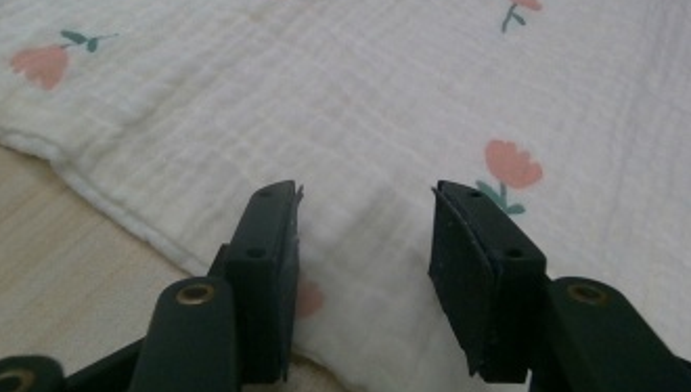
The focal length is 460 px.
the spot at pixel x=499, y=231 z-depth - 7.9 cm.
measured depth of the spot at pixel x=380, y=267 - 9.9 cm.
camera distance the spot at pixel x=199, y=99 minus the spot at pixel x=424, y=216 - 2.0 cm.
